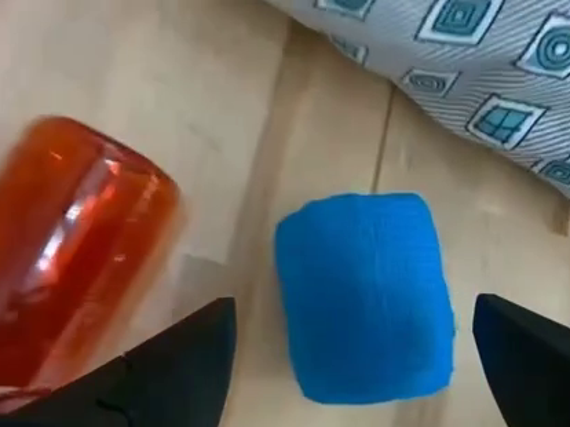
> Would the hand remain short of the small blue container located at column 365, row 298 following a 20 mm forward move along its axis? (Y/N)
N
